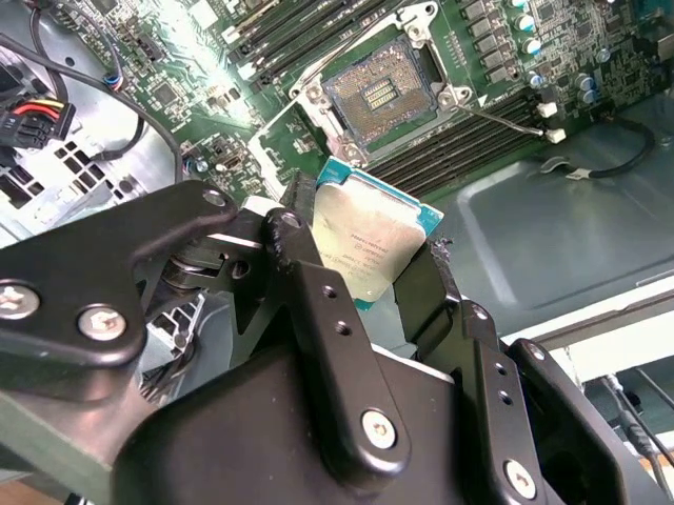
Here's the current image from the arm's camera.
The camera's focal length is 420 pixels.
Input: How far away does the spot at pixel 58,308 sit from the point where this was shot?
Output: 6.1 cm.
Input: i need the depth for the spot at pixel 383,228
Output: 14.2 cm.
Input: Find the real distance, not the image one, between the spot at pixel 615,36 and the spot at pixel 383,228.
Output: 22.1 cm.
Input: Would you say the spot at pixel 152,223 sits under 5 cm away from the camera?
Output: No.
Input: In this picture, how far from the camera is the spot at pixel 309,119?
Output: 28.1 cm.
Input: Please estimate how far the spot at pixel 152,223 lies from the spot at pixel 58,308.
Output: 2.9 cm.
